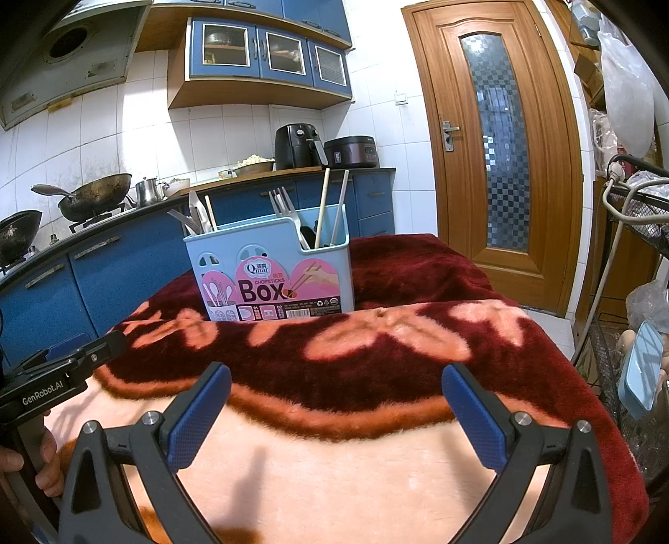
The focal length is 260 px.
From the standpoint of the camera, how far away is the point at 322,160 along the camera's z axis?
1.135 metres

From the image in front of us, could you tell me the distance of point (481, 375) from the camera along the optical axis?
15.3cm

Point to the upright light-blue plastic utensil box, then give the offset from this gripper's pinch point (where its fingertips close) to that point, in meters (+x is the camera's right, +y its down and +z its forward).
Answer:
[272,268], offset (-0.065, -0.059, 0.127)

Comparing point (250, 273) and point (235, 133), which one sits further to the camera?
point (235, 133)

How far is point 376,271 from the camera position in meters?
0.364

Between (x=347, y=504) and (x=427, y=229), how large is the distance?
1.549 m

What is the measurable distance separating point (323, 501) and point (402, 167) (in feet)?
5.252

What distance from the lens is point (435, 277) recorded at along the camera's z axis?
1.037ft

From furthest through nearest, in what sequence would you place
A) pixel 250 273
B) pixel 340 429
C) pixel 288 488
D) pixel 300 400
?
1. pixel 250 273
2. pixel 300 400
3. pixel 340 429
4. pixel 288 488

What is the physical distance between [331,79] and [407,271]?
150.4cm

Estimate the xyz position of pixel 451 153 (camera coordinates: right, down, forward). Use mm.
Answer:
(637, -750, 1159)

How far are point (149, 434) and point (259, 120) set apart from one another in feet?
5.315

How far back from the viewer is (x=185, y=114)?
2.950ft

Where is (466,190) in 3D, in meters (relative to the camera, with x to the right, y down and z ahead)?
(0.723, -0.550, 1.201)

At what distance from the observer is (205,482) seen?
0.102 metres

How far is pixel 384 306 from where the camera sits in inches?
12.15

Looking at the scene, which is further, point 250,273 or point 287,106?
point 287,106

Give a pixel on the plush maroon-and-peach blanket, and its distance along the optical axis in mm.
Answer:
[335,460], 117 mm

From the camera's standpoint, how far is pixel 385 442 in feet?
0.405
